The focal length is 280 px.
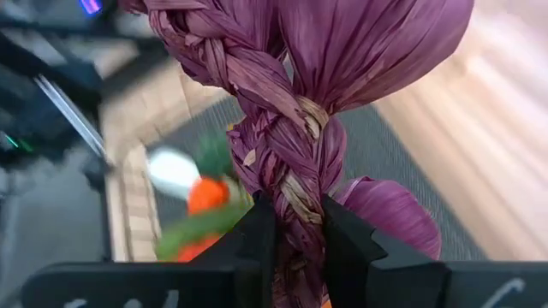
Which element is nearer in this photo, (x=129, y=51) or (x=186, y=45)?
(x=186, y=45)

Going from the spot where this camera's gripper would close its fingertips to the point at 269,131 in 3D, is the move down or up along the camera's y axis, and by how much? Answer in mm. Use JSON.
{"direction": "up", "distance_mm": 27}

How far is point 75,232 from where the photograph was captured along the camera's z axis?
0.494 meters

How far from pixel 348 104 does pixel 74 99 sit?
615mm

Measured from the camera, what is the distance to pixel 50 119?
0.621 metres

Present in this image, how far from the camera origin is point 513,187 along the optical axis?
0.281m

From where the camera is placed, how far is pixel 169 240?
230mm

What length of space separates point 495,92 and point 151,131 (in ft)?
1.692

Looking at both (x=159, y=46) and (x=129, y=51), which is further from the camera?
(x=129, y=51)

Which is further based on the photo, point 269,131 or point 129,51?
point 129,51

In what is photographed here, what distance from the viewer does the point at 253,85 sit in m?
0.093

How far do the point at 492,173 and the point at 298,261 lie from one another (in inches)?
11.84

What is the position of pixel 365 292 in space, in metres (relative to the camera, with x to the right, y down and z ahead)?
(0.022, 0.032, 0.064)

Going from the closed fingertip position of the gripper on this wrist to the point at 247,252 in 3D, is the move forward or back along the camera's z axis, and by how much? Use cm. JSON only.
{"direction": "back", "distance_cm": 4.7}

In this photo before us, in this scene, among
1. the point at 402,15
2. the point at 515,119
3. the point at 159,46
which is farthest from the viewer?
the point at 159,46

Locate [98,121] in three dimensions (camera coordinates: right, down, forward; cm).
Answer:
(-36.3, -7.2, 58.4)

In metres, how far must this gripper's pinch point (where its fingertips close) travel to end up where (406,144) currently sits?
0.275

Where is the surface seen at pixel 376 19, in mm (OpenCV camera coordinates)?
(32, -42, 84)

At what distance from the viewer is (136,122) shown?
536 millimetres

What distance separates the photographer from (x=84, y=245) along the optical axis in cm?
47.4

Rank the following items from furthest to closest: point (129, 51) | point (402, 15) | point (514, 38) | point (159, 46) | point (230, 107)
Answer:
point (129, 51), point (159, 46), point (230, 107), point (514, 38), point (402, 15)

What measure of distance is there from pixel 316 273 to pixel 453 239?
0.260m

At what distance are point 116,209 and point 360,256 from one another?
50.3 centimetres

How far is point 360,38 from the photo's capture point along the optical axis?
86mm

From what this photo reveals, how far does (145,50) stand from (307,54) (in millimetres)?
591

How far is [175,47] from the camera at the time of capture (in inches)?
3.93

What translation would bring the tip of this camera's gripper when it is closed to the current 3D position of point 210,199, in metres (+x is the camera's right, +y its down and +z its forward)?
(-0.066, 0.022, 0.151)
